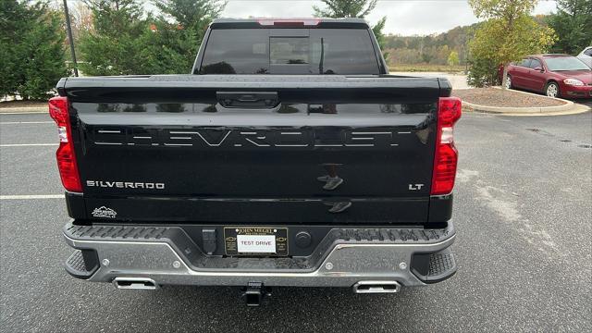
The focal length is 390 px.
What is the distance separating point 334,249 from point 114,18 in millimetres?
17474

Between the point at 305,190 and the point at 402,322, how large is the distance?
1328 millimetres

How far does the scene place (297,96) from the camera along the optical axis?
2.13 m

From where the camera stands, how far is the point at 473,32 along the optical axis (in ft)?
48.2

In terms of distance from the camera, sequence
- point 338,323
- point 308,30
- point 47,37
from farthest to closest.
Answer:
point 47,37 > point 308,30 > point 338,323

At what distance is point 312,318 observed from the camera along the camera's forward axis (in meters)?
2.83

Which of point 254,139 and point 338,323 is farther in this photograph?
point 338,323

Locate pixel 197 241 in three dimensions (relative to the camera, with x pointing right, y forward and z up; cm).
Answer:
(-59, 236, -45)

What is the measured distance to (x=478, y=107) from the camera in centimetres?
1327

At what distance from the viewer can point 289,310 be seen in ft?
9.61

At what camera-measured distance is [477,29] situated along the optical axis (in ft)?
46.5

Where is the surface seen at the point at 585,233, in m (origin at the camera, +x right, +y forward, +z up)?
(3.13, 4.25, -0.72)

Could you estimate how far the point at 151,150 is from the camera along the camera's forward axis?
219 centimetres

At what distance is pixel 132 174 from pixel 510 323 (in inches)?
107

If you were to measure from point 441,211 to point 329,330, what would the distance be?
115 centimetres

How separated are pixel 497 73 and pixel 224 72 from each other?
1675 cm

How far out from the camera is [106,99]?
7.06 feet

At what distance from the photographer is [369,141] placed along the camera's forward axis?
214 centimetres

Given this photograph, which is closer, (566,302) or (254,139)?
(254,139)

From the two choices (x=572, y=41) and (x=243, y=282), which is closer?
(x=243, y=282)

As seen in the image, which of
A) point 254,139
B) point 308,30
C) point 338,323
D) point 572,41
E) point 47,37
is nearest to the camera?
point 254,139

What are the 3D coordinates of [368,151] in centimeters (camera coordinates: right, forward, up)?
(40, 215, 8)

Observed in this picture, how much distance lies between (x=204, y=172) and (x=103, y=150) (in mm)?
581
